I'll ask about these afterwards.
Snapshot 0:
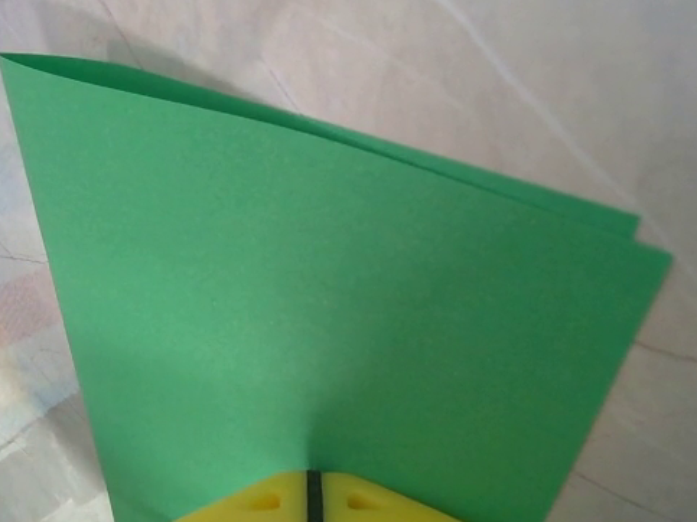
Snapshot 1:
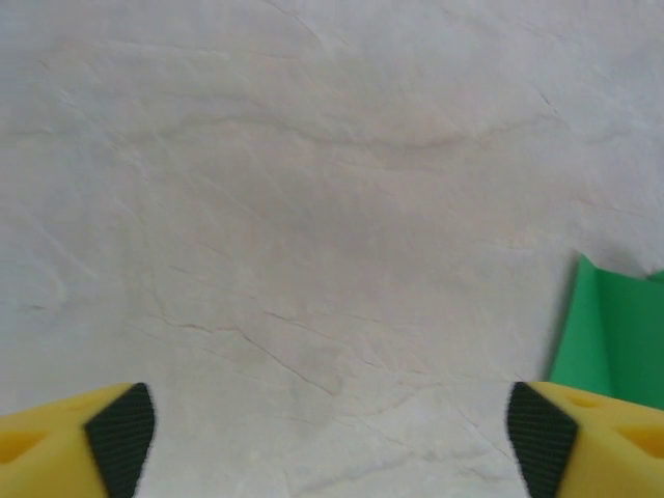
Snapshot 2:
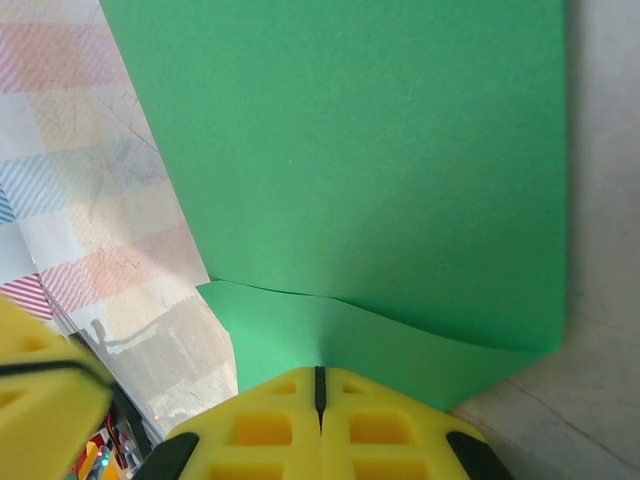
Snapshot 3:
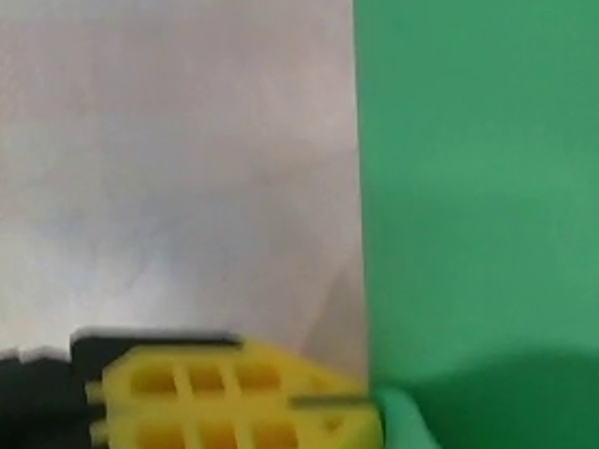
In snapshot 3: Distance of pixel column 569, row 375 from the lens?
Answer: Roughly 16.0 cm.
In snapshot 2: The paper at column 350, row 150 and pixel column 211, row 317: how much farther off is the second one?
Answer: Roughly 7.2 cm.
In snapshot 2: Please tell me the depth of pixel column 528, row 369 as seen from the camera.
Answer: Roughly 5.6 cm.
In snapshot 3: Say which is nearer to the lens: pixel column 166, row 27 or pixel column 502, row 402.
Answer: Pixel column 502, row 402.
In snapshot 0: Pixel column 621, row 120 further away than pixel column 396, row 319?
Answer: No.
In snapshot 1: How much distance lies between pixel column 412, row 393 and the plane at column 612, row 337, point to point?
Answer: Roughly 13.5 cm.
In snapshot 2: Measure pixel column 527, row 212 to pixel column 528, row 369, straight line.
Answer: Roughly 2.4 cm.
